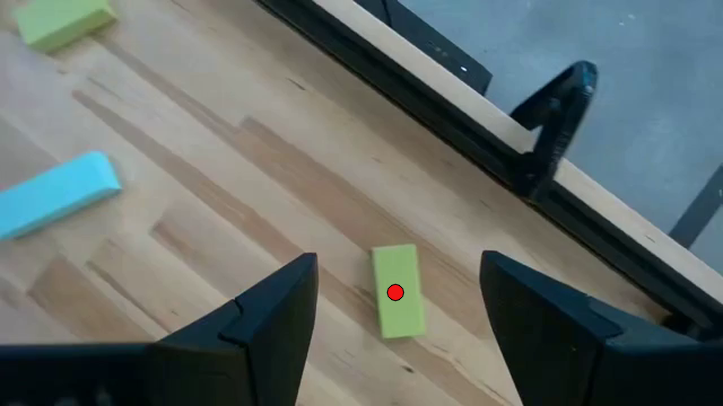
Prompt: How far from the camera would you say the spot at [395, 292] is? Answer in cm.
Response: approximately 25.2 cm

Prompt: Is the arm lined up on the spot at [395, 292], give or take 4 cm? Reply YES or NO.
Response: NO

